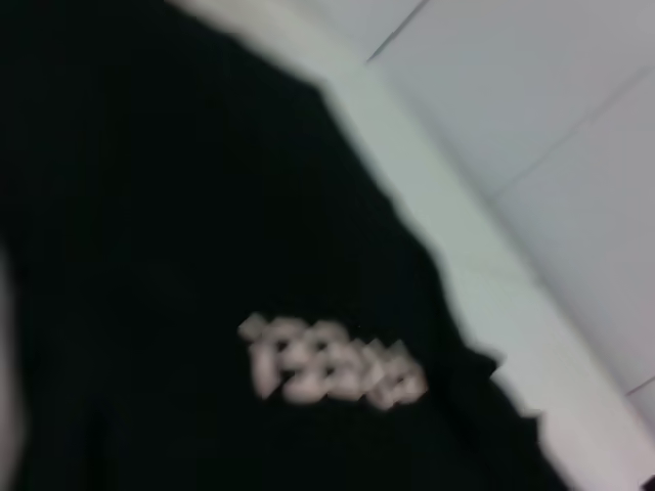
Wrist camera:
Give me the depth of point 507,260. -> About 0.853 m.
Compared with point 644,199, is point 474,248 farther from the camera? (Y/N) -> N
Find which of point 415,79 and point 536,300 lies farther from the camera. -> Probably point 415,79.
